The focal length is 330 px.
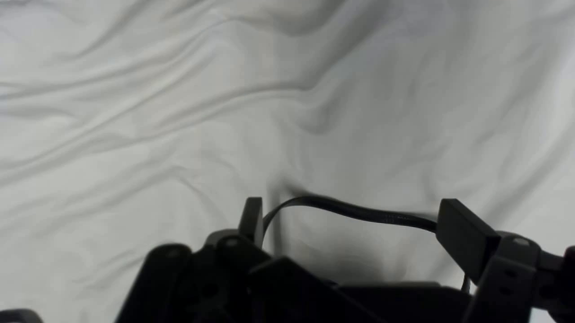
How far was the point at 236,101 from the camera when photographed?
33.3cm

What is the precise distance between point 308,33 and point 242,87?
0.081m

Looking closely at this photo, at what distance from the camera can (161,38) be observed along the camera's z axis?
31.5cm

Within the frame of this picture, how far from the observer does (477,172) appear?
0.342m

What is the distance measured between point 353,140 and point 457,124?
0.102 meters

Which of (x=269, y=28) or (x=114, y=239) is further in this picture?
(x=114, y=239)

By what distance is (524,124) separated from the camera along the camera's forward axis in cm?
32.1

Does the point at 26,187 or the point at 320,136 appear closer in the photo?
the point at 320,136

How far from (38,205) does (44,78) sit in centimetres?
15.7

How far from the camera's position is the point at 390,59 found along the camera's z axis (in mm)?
308

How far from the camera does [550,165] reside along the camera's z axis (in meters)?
0.334

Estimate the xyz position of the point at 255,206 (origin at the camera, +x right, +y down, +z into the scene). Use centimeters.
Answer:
(-1.5, 1.9, 14.6)

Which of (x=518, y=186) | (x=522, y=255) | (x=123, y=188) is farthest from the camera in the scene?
(x=123, y=188)

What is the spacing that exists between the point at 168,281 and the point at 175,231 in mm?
319

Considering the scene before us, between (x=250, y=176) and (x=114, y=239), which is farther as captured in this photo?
(x=114, y=239)

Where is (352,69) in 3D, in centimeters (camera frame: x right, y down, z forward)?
(6.1, -9.0, 31.4)

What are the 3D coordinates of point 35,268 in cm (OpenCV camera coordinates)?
(-32.9, 13.6, 42.9)

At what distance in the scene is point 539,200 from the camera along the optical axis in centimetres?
34.7

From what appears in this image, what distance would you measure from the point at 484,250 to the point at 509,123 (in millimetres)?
253

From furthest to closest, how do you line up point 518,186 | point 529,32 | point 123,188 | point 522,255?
point 123,188 > point 518,186 > point 529,32 > point 522,255

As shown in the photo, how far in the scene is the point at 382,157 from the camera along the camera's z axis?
344 mm

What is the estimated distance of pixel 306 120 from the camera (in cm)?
33.5

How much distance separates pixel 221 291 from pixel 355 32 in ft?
0.865
